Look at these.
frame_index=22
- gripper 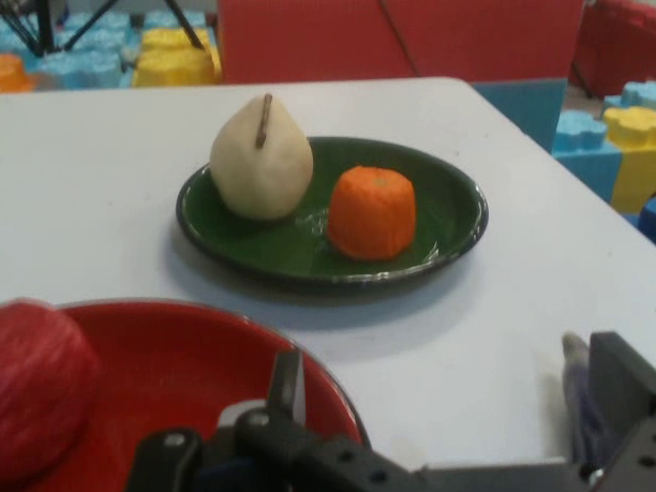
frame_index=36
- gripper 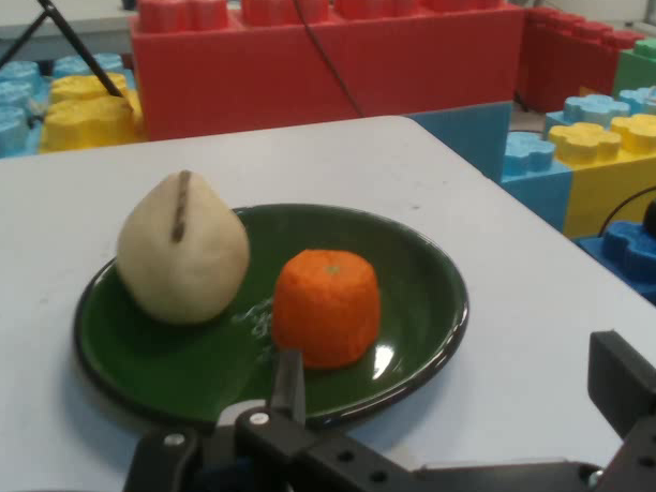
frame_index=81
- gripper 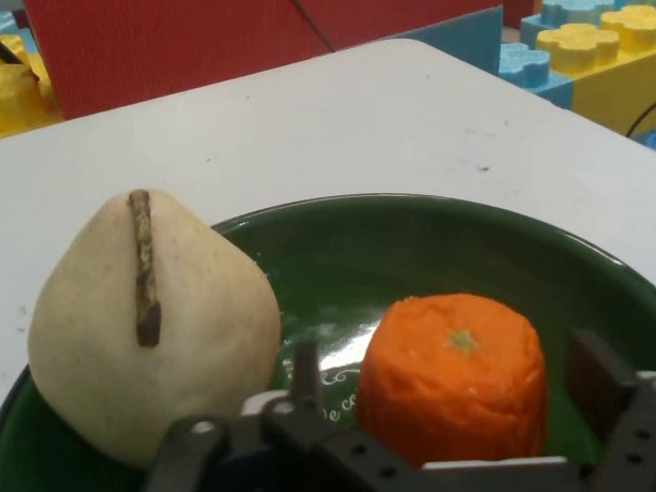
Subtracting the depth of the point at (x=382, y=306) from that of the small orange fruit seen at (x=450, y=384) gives -10.4 cm.
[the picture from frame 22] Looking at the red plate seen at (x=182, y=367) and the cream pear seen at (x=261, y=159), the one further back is the cream pear.
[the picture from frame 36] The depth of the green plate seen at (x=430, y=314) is 38.8 cm.
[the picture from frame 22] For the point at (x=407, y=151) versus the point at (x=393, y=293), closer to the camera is the point at (x=393, y=293).
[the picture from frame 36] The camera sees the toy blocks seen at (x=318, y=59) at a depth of 95.3 cm.
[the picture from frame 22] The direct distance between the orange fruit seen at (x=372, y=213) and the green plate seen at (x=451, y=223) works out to 7.8 cm.
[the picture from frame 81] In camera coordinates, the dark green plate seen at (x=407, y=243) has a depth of 28.3 cm.
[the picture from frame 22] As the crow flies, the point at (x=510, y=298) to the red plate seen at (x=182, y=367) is 21.9 cm.
